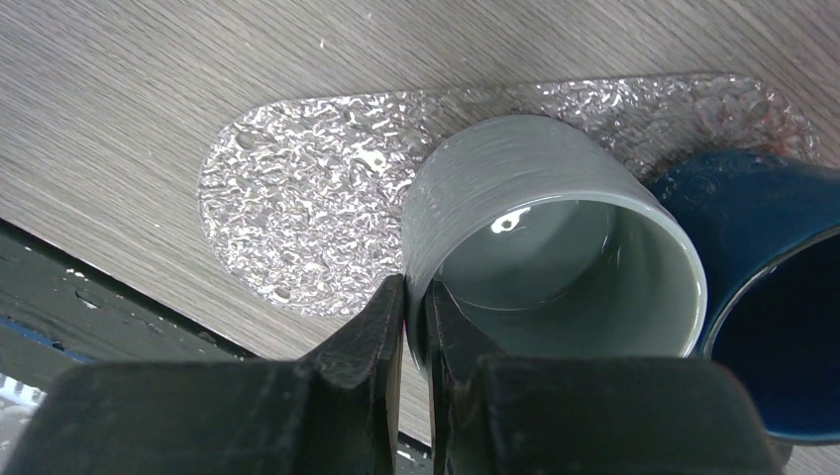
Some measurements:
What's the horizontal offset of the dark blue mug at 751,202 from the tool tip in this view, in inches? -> 4.5 in right.
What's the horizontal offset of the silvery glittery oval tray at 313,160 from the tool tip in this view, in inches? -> 1.9 in left.
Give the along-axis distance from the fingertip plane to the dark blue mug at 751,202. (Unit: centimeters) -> 2.0 cm.
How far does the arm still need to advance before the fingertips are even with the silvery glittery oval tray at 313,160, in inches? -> 3.0 in.
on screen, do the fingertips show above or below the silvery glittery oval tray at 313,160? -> Below.
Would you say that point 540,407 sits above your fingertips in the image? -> No.
